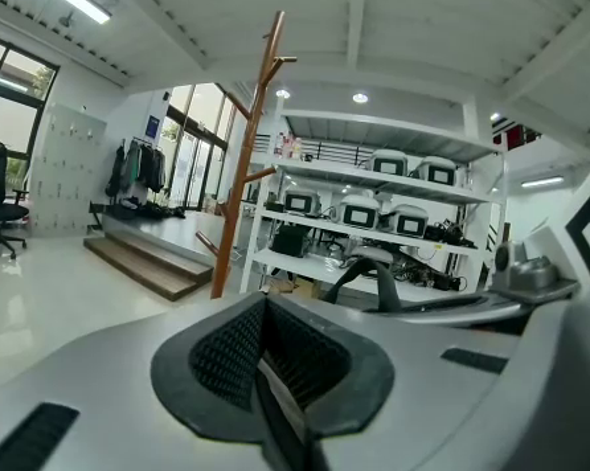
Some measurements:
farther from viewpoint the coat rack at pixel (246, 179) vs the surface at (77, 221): The surface at (77, 221)
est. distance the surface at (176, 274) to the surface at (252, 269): 0.84 m
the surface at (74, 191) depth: 1.73 m
